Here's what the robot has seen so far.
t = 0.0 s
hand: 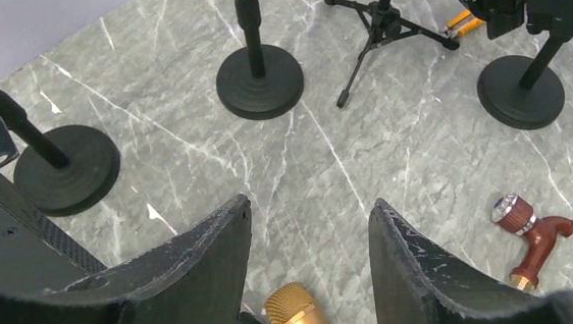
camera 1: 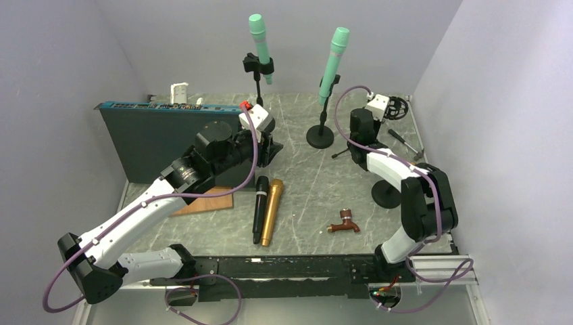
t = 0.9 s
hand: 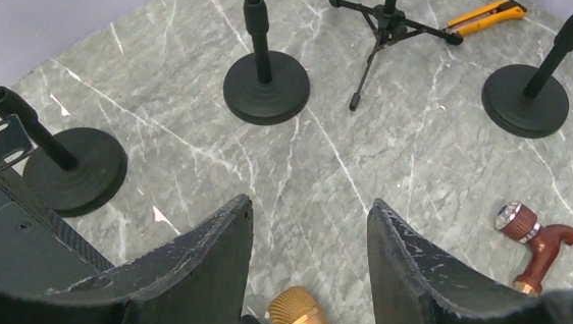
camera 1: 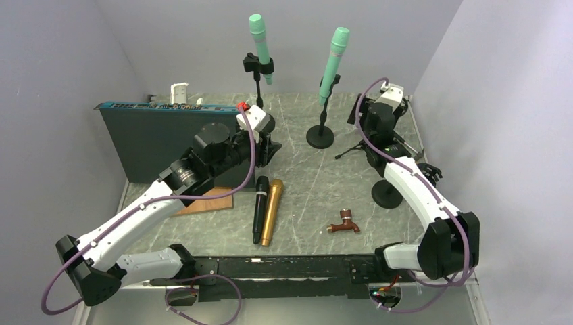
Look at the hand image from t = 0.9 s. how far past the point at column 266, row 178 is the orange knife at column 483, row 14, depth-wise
About 97 millimeters.
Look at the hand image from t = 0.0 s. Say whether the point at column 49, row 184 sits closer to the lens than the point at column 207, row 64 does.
Yes
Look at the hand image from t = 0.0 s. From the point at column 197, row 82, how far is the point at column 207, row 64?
Best guess: 31 millimeters.
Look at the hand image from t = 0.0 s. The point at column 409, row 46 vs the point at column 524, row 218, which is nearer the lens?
The point at column 524, row 218 is the nearer one.
